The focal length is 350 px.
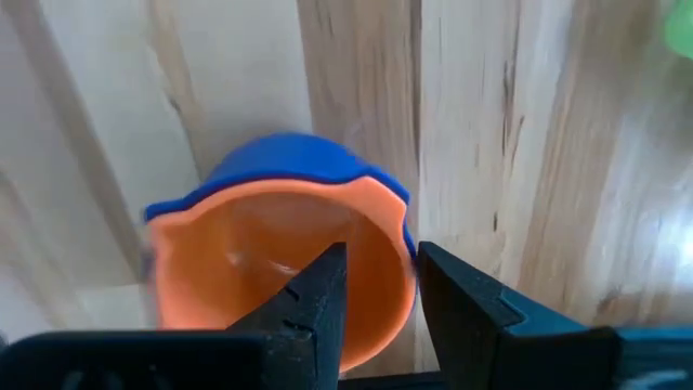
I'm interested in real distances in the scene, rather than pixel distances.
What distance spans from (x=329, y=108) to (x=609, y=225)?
152mm

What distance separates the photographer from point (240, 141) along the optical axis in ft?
0.48

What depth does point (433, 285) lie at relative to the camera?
0.09 meters

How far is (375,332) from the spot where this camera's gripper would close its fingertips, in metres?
0.03

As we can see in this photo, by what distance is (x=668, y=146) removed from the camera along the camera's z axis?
156mm

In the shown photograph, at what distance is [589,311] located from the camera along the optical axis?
203 millimetres

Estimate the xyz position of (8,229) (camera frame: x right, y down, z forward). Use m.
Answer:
(-0.162, 0.016, 0.163)

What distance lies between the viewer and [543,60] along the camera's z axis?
5.39 inches

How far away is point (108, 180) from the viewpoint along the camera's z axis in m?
0.15

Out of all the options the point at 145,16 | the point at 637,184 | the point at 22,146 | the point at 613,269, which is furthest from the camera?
the point at 613,269

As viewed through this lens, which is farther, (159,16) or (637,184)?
(637,184)

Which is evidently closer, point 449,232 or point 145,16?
point 145,16

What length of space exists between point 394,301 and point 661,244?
16.3cm

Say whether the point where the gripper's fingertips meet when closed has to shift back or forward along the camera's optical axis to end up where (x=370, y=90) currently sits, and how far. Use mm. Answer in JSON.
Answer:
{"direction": "forward", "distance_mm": 31}

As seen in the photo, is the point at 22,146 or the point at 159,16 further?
the point at 22,146

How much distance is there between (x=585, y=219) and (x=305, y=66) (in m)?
0.15

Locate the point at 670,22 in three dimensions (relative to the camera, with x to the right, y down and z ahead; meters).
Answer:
(0.107, -0.058, 0.117)

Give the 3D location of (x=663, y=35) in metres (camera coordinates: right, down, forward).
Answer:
(0.120, -0.062, 0.134)

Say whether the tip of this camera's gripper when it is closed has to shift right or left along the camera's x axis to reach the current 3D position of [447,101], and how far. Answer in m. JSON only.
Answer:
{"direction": "right", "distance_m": 0.029}

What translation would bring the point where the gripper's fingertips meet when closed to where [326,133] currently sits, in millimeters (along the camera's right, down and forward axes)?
(-21, -45, 39)

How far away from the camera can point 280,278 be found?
0.15 meters

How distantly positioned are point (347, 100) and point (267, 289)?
85mm

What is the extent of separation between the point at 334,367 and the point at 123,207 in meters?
0.14

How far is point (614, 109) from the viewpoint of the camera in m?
0.15

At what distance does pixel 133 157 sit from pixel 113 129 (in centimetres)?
1.3

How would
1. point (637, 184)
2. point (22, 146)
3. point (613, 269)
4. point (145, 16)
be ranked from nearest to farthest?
1. point (145, 16)
2. point (22, 146)
3. point (637, 184)
4. point (613, 269)

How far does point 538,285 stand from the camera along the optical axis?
192mm
